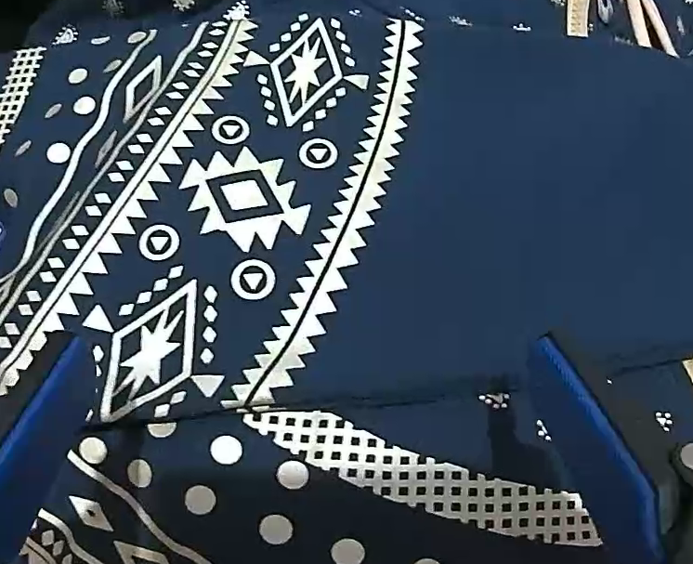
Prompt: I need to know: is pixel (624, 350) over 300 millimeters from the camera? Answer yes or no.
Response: No

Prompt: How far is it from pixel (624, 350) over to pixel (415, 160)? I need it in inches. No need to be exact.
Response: Roughly 4 inches

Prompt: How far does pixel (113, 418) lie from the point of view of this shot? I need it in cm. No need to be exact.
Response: Roughly 14 centimeters

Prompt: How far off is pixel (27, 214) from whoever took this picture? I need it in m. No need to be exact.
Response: Roughly 0.17 meters

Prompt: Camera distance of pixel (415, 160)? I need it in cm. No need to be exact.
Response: Roughly 18 centimeters

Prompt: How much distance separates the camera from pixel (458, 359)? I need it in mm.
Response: Roughly 159 millimeters

